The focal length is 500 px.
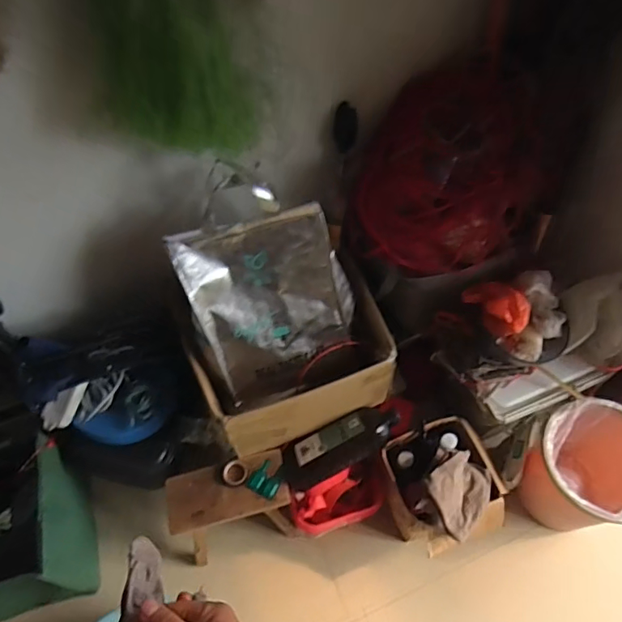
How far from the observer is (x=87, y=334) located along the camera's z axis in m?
1.038

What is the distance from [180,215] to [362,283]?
0.417m

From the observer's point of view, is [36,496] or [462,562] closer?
[36,496]

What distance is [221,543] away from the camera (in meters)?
1.168

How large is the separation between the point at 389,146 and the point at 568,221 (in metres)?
0.414

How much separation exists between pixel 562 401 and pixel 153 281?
0.921 metres

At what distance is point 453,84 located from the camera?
99.4 cm

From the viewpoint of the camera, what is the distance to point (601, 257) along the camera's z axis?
3.437 ft

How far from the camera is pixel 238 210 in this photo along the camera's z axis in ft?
3.298

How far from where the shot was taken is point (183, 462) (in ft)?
3.892

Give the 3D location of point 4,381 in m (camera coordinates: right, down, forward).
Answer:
(-0.657, 0.150, 1.069)

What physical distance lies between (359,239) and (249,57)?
1.635 feet

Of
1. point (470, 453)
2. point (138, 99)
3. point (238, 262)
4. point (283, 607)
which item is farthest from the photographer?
point (283, 607)

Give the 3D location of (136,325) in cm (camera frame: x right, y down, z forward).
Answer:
(-37.5, 3.0, 107.0)

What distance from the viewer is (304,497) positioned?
3.583 ft

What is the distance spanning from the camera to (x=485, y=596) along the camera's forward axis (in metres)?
1.134

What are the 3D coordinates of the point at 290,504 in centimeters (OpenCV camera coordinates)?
(-4.4, 41.4, 106.8)

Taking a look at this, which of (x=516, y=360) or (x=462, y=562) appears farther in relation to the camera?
(x=462, y=562)

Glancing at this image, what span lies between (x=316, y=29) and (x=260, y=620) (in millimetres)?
1261

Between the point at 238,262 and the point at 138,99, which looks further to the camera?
the point at 238,262

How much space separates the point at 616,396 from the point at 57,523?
1246 millimetres

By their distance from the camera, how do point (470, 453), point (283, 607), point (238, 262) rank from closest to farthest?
point (238, 262)
point (470, 453)
point (283, 607)

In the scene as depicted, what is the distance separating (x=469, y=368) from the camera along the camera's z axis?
1076mm
